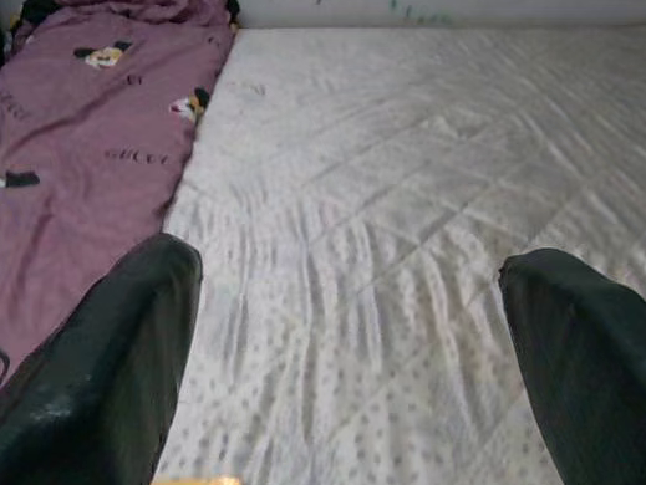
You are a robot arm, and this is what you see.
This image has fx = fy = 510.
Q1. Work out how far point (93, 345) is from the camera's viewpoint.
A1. Along the camera's viewing axis, point (93, 345) is 2.4 inches out.

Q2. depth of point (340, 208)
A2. Along the camera's viewing axis, point (340, 208) is 26.5 inches out.

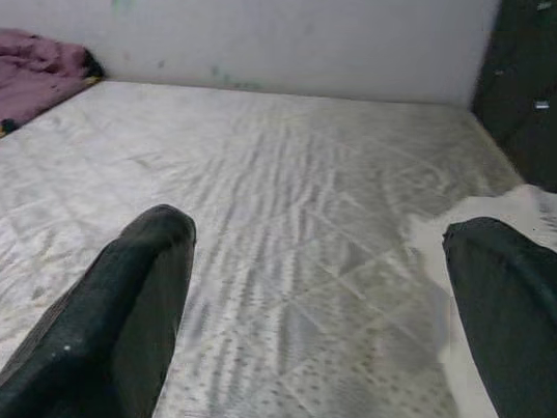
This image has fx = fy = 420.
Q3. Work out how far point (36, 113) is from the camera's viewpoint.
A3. Along the camera's viewing axis, point (36, 113) is 46.7 inches out.

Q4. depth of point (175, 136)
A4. Along the camera's viewing axis, point (175, 136) is 43.4 inches out.

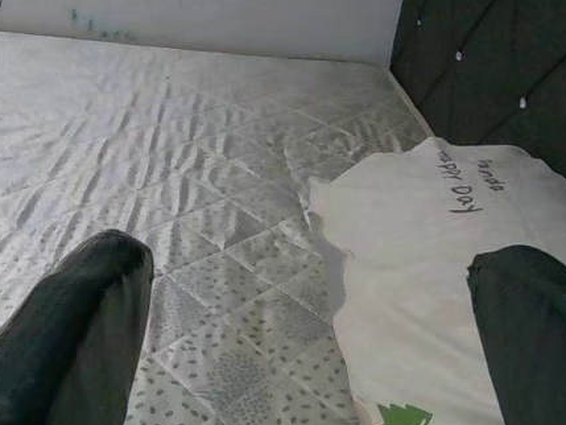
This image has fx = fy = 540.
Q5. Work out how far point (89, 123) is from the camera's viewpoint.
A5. Along the camera's viewing axis, point (89, 123) is 39.5 inches out.

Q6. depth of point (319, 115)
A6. Along the camera's viewing axis, point (319, 115) is 45.8 inches out.

